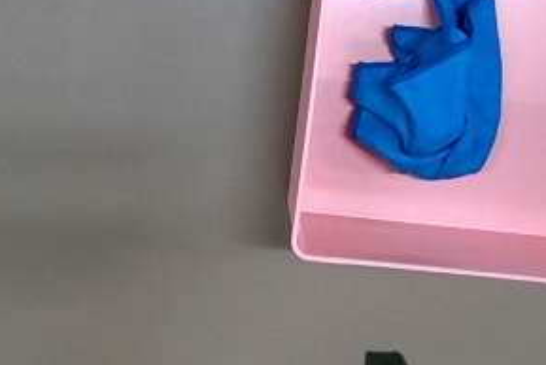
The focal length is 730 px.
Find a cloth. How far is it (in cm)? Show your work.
Position in the image: (429, 106)
Opposite edges: (353, 70), (502, 85)
Apparent size = √((502 − 353)² + (85 − 70)²) = 150 px
True size ≈ 12.5 cm
Depth = focal length × true size ÷ apparent size = 730 × 12.5 ÷ 150 = 60.8 cm
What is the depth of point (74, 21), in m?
0.620
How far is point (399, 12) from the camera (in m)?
0.619
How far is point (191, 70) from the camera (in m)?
0.625
